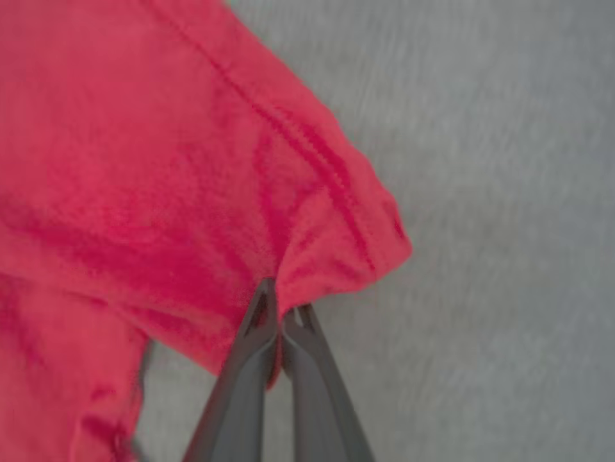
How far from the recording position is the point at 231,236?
124 mm

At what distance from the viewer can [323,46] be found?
0.451ft

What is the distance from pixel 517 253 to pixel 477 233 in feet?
0.08

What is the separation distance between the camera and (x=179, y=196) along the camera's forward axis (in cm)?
12.1

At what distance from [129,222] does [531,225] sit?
181 mm

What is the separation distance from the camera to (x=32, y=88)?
0.11 metres

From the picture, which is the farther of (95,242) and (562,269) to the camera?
(562,269)

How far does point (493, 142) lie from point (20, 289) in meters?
0.22

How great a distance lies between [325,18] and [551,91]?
0.373 ft

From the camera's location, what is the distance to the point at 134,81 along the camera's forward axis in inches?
4.66

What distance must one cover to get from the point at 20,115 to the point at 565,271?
0.845 ft

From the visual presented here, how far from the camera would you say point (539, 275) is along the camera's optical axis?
0.16 metres

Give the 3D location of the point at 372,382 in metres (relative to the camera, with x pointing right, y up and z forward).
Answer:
(0.029, -0.068, 0.147)

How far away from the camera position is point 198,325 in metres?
0.12

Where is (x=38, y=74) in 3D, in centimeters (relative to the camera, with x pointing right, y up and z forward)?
(-10.9, 6.4, 11.4)

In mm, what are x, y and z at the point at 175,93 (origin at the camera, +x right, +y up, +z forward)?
(-53, 55, 120)

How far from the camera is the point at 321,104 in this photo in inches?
4.89

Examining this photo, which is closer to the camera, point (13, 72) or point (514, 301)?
point (13, 72)

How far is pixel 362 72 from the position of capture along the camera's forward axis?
0.14m

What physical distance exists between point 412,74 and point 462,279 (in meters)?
0.10
